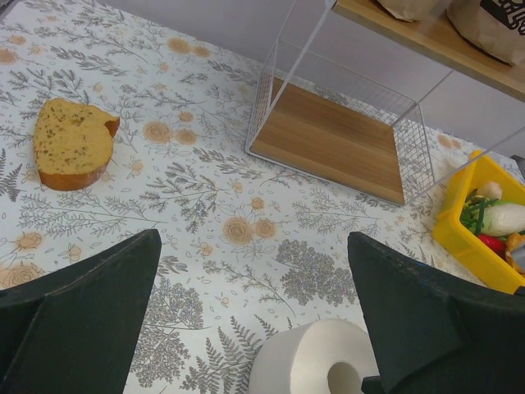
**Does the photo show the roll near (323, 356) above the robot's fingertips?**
no

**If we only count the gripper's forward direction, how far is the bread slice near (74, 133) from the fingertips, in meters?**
approximately 0.223m

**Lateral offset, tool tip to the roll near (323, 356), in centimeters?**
6.1cm to the right

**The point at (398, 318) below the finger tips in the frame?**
yes

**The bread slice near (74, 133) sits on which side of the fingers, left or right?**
left

